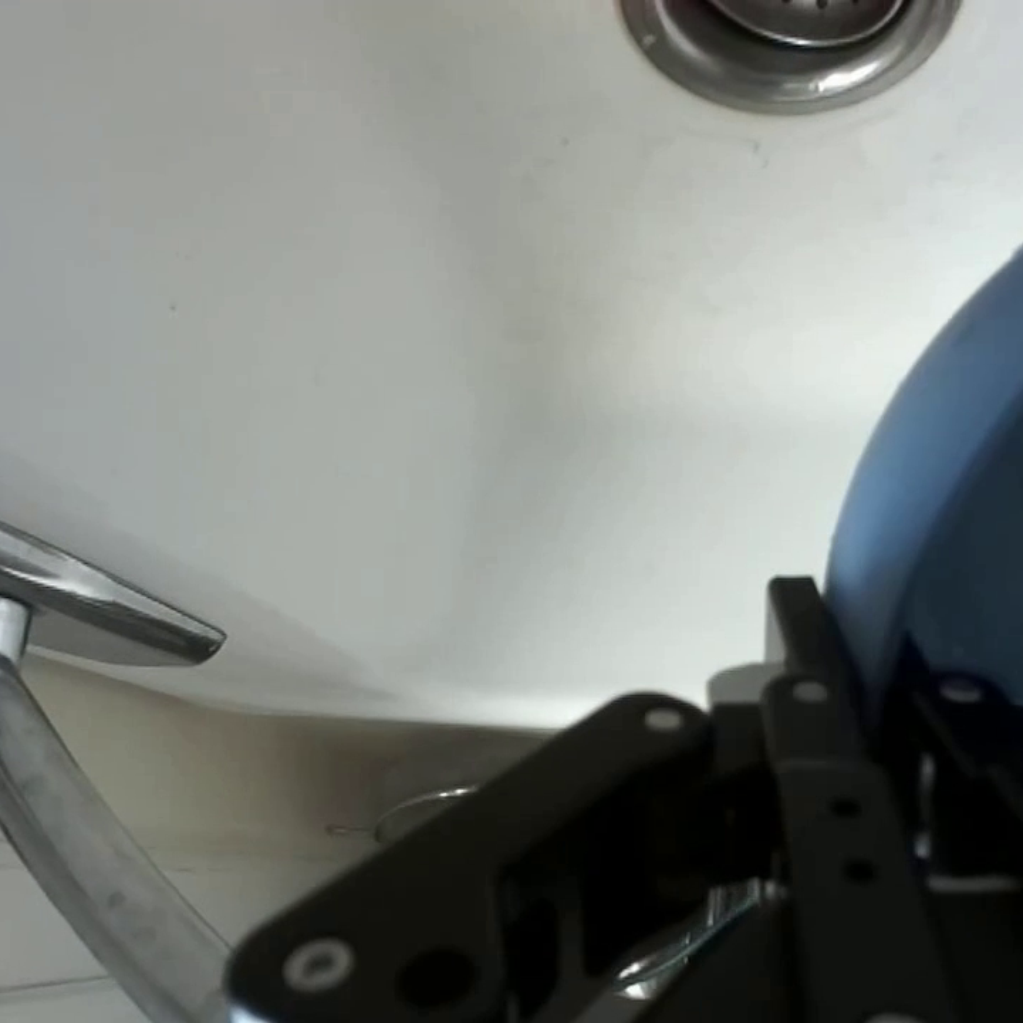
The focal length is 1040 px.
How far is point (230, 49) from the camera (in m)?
0.329
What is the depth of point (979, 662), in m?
0.186
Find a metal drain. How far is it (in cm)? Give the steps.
Location: (769, 54)
Edge pixels: (648, 56), (927, 56)
Size in pixels = 927 - 648 = 279 px
Actual size ≈ 10.4 cm
Distance = focal length * actual size / size in pixels = 1040 * 10.4 / 279 = 38.8 cm
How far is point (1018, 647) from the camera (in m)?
0.190
